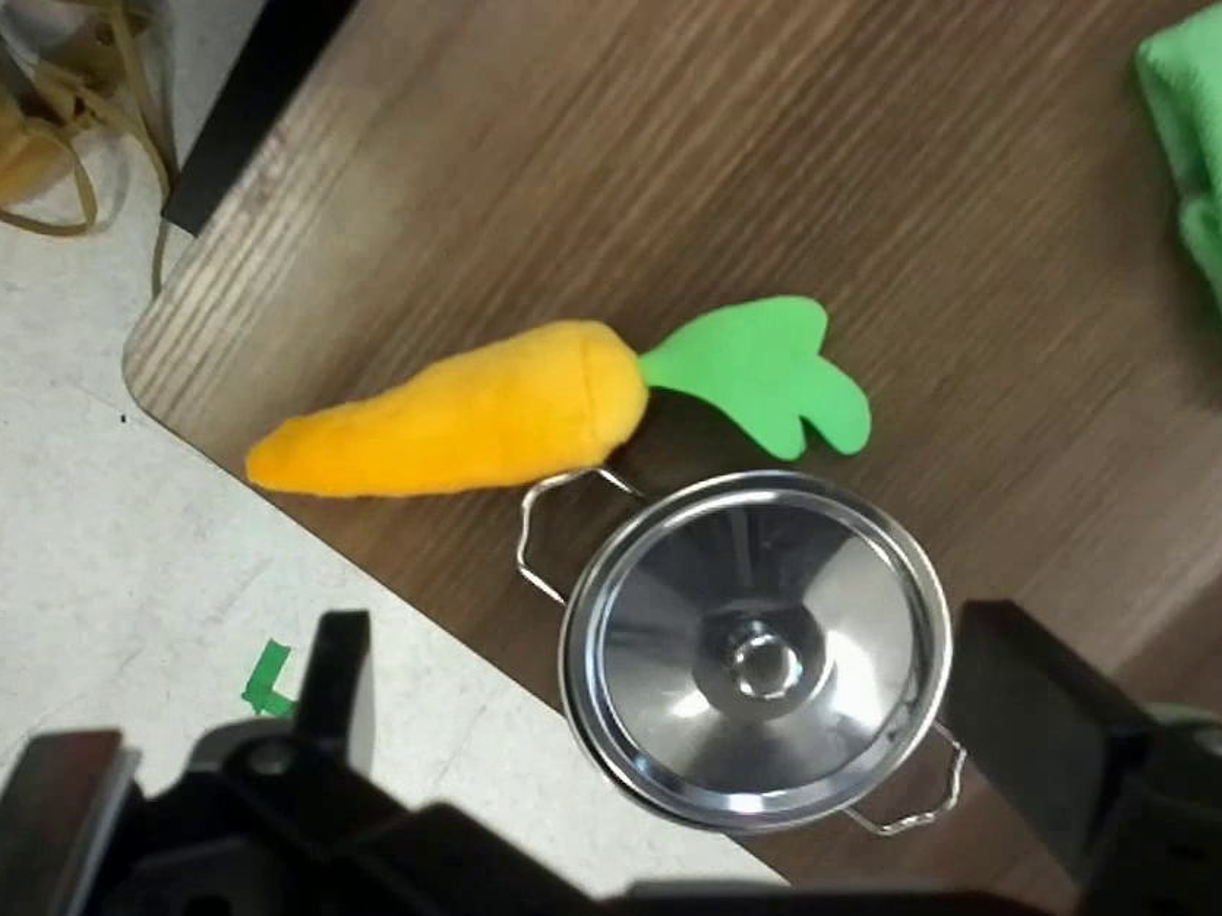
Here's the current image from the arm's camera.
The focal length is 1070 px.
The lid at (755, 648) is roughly 99 mm across.
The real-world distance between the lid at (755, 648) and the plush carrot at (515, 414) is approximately 89 mm.
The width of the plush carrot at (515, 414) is 34 mm.
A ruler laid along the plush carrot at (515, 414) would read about 111 mm.
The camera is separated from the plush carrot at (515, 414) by 270 mm.
